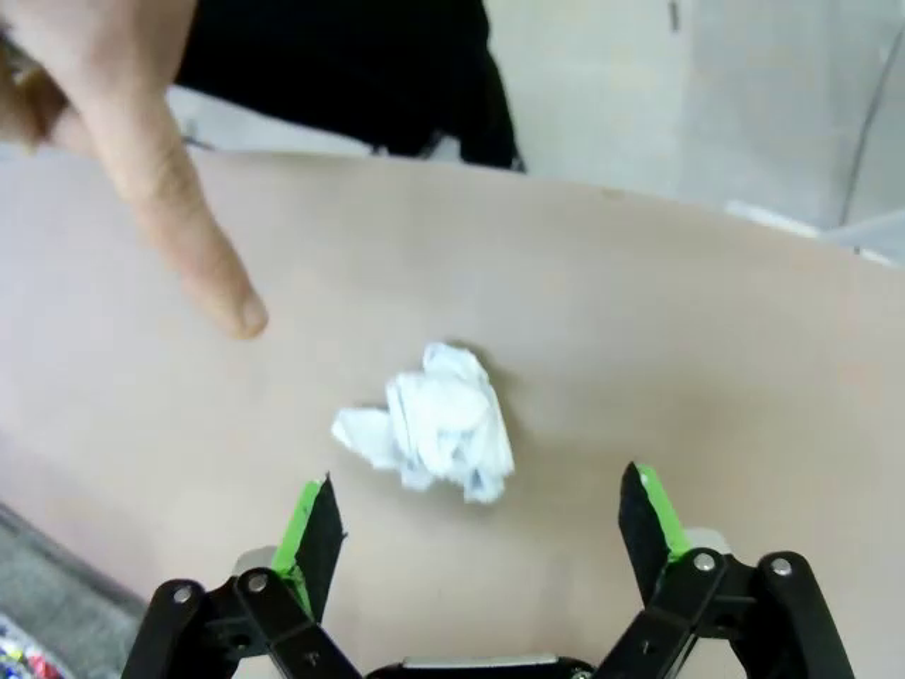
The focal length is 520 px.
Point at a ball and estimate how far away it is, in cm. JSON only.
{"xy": [431, 420], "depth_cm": 17.3}
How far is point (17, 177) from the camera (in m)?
0.272
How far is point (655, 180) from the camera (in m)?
0.996
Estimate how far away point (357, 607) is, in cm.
22.6
